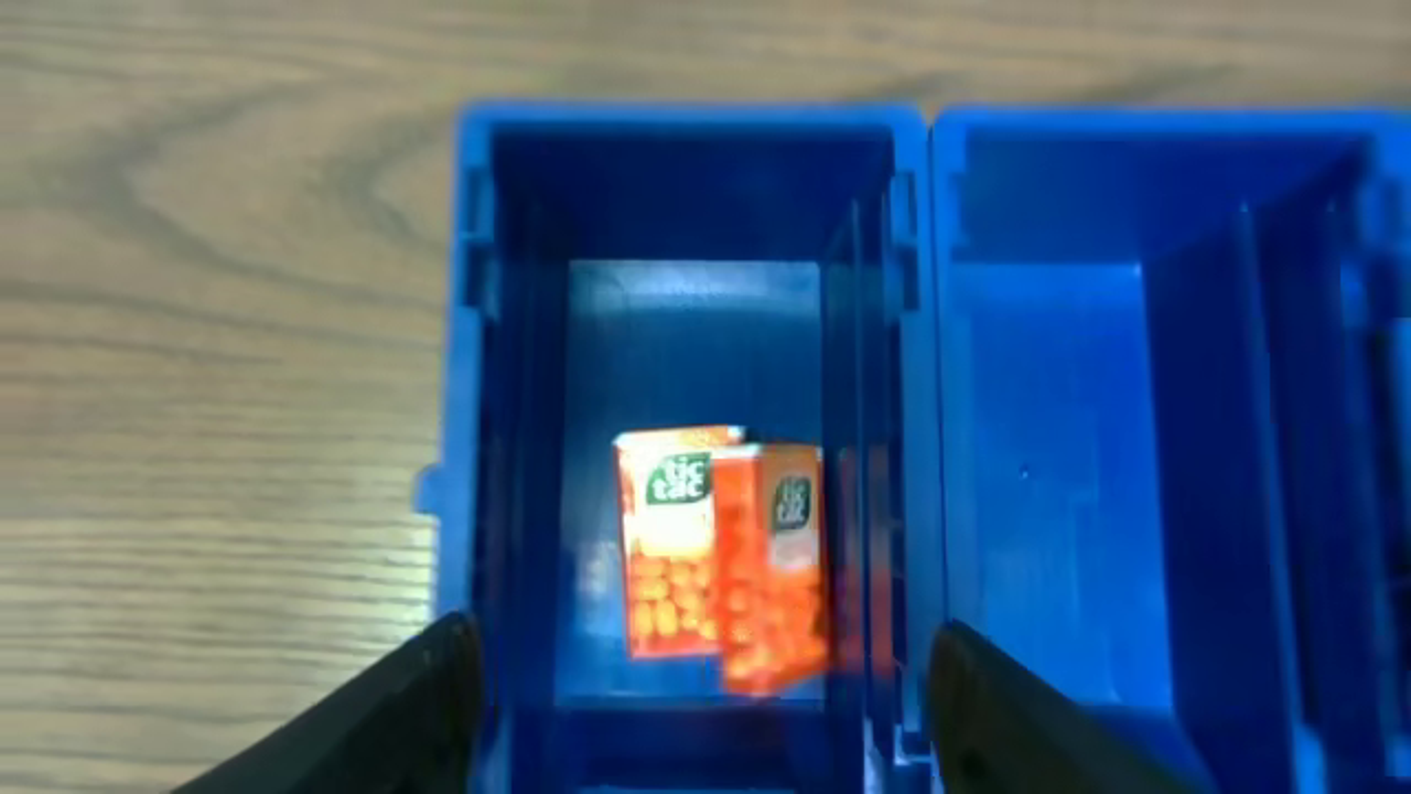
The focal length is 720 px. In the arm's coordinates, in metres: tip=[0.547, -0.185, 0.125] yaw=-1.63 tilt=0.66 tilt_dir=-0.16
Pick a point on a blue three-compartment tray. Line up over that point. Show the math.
Blue three-compartment tray: pixel (1054, 305)
Where the gripper would land: (683, 600)
Gap right in the picture ≈ 0.113 m
Gap up in the picture ≈ 0.090 m
Picture right, in the arm's axes = (cos(yaw), sin(yaw)) = (cos(-1.63), sin(-1.63)) = (-0.059, -0.998)
Picture up, in the arm's axes = (-sin(yaw), cos(yaw)) = (0.998, -0.059)
Move = gap right × picture right + gap up × picture up = 0.113 × (-0.059, -0.998) + 0.090 × (0.998, -0.059) = (0.083, -0.118) m
New position = tip + move = (0.547, -0.185) + (0.083, -0.118) = (0.630, -0.303) m
Distance to move = √(0.083² + (-0.118)²) = 0.144 m
Lined up to begin with (within 0.02 m)? 0.144 ≥ 0.02, so no
